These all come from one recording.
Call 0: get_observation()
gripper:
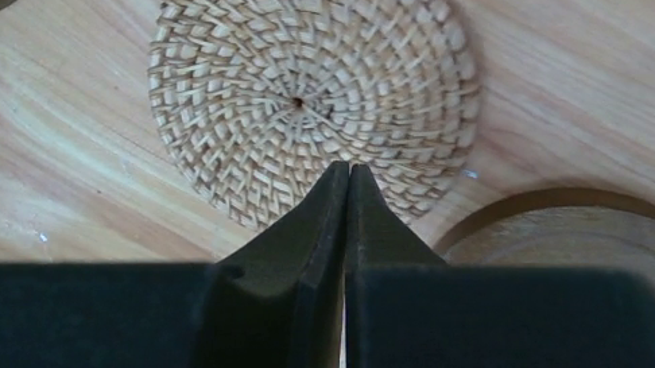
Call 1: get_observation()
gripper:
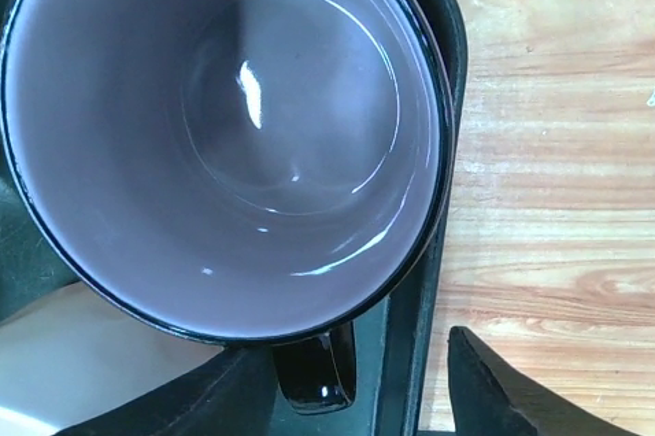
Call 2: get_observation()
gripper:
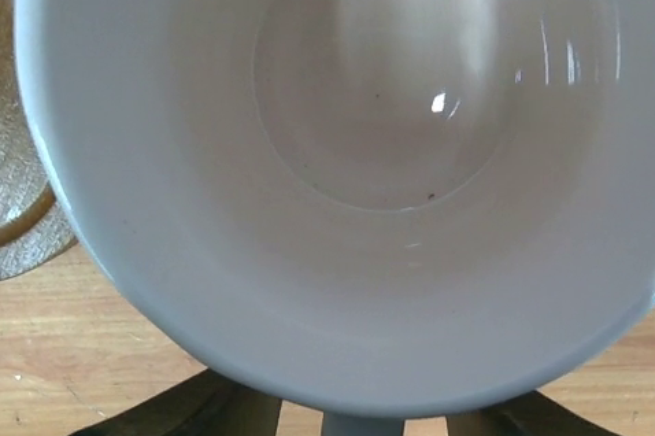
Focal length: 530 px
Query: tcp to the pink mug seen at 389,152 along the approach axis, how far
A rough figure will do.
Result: Along the gripper's pointing direction, the pink mug seen at 389,152 lies ahead of the fingertips by 36 mm.
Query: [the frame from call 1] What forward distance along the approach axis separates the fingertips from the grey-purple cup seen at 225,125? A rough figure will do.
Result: For the fingertips to be even with the grey-purple cup seen at 225,125, the arm must advance 57 mm.
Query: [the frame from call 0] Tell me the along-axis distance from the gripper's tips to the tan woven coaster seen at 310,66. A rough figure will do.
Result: Along where the gripper points, the separation between its tips and the tan woven coaster seen at 310,66 is 32 mm.
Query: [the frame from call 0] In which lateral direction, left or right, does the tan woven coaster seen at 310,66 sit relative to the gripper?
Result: The side of the gripper that the tan woven coaster seen at 310,66 is on is the left.
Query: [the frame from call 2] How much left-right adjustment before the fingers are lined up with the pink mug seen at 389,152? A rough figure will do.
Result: The lateral move that lines the hand up with the pink mug seen at 389,152 is 8 mm to the right.
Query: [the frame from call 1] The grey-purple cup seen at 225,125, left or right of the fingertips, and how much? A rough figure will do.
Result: Lining my fingers up with the grey-purple cup seen at 225,125 takes a sideways move of 42 mm to the left.
